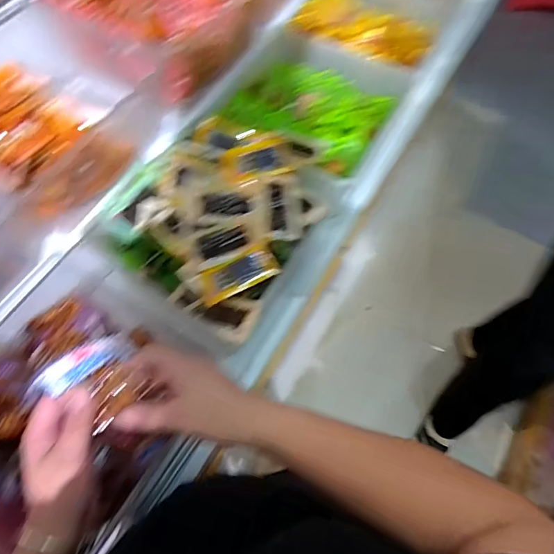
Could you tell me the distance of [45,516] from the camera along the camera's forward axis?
29.0 cm

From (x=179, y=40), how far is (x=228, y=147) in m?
0.189

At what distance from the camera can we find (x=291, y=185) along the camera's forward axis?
65.1 centimetres

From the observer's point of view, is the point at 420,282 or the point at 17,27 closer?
the point at 17,27

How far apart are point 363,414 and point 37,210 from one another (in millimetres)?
1120

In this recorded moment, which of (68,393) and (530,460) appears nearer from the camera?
(68,393)

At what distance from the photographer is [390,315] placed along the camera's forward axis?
54.79 inches

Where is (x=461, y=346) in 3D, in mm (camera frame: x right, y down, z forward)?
(584, 223, 1421)

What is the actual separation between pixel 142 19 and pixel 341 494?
2.257 ft

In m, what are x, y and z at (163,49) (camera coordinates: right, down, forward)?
(-0.182, -0.360, 0.654)

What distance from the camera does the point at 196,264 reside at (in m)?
0.597

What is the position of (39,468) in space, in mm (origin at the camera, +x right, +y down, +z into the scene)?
(-174, 140, 296)

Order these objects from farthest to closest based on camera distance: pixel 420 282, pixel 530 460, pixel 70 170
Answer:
pixel 420 282 → pixel 530 460 → pixel 70 170

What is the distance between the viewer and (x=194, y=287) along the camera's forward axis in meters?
0.604

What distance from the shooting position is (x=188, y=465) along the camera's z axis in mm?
596

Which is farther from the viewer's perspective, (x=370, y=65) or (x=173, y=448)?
(x=370, y=65)

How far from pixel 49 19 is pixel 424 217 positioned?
113.6cm

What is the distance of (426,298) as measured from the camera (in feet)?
4.553

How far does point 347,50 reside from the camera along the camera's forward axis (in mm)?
837

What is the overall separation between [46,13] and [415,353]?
1.286 m

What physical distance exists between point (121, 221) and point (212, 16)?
14.73 inches

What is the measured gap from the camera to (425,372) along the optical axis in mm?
1389

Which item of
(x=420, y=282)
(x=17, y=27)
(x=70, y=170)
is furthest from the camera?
(x=420, y=282)
